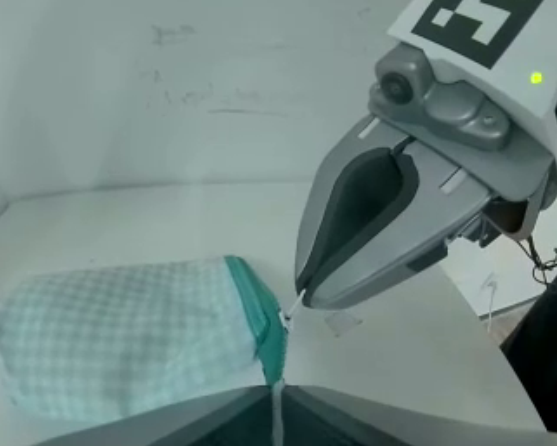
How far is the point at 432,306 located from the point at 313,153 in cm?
27.4

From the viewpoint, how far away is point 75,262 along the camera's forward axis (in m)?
0.250

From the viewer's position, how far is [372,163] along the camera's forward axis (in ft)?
0.470

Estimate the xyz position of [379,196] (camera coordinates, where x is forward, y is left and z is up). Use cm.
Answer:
(15.7, -6.2, 1.7)

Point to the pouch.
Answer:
(120, 335)

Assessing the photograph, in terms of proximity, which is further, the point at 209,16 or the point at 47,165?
the point at 47,165

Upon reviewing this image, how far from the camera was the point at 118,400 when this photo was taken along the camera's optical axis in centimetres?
13.5

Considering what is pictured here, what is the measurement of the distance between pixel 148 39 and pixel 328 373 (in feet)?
1.352

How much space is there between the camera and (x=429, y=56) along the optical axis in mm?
99

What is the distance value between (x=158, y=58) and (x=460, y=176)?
35.4cm

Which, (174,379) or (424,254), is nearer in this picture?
(424,254)

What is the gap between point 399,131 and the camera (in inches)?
5.32

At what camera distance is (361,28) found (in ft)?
0.997

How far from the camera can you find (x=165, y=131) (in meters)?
0.349

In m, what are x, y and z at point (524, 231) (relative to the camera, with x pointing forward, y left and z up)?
(0.103, -0.124, -0.001)

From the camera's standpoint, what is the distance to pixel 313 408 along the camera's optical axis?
0.080 meters

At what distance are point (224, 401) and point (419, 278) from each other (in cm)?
25.3

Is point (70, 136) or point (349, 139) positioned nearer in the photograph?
point (349, 139)
